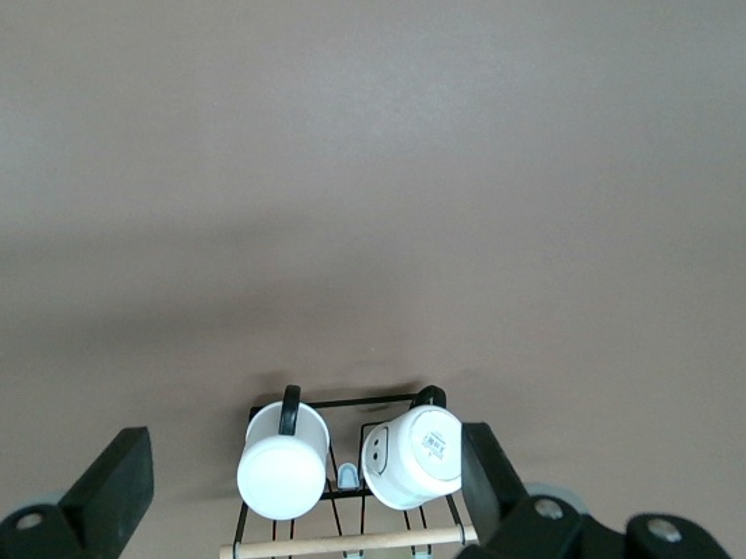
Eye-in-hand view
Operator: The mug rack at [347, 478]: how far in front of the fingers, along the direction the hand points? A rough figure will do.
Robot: Close to 14 in.
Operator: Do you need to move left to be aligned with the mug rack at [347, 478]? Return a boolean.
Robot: false
